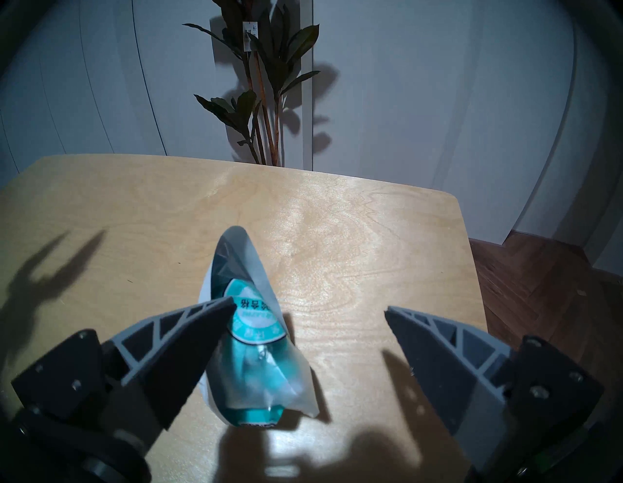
Distance (the wooden table located at <337, 236>, the point at <526, 298>)	135 centimeters.
lens-to-wooden table located at <337, 236> distance	26 centimeters.
range the point at <148, 51> to the point at <498, 66>	208 centimeters.
the point at <526, 298> camera distance	102 centimeters.
the point at <364, 241> depth estimate	25 centimeters.
far object the point at <308, 38> vs the point at <148, 51>	The point at <148, 51>.
depth reading for the point at <498, 66>	80 centimeters.
the point at <519, 93> z distance from camera	83 centimeters.
